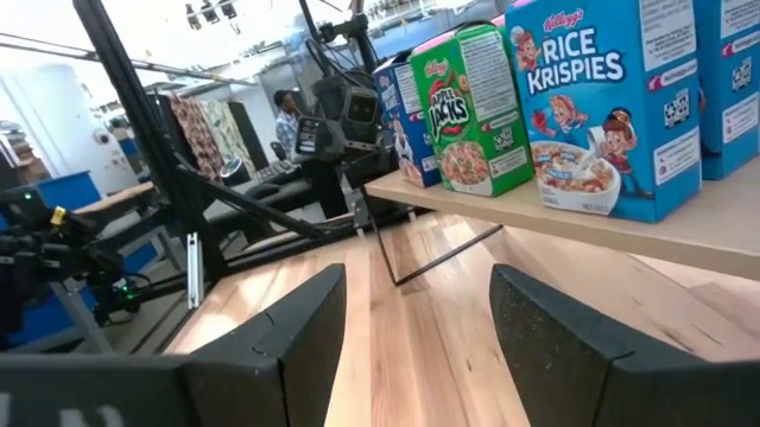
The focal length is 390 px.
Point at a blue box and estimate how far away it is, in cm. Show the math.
Location: (394, 82)
Edge pixels: (390, 59), (421, 185)
Span in pixels = sqrt((421 - 390)^2 + (185 - 59)^2) = 130 px
Actual span ≈ 12.9 cm
Distance = focal length * actual span / span in pixels = 390 * 12.9 / 130 = 38.7 cm
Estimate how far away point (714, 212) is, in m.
0.192
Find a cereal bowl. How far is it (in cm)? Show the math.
Location: (587, 191)
Edge pixels: (535, 171), (620, 184)
Span in pixels = sqrt((620 - 535)^2 + (184 - 171)^2) = 86 px
Actual span ≈ 5.3 cm
Distance = focal length * actual span / span in pixels = 390 * 5.3 / 86 = 24.0 cm
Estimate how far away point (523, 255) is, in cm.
46.8
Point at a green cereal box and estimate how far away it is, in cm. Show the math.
Location: (460, 63)
Edge pixels: (452, 31), (493, 196)
Span in pixels = sqrt((493 - 452)^2 + (196 - 31)^2) = 170 px
Actual span ≈ 12.8 cm
Distance = focal length * actual span / span in pixels = 390 * 12.8 / 170 = 29.4 cm
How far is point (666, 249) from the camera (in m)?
0.187
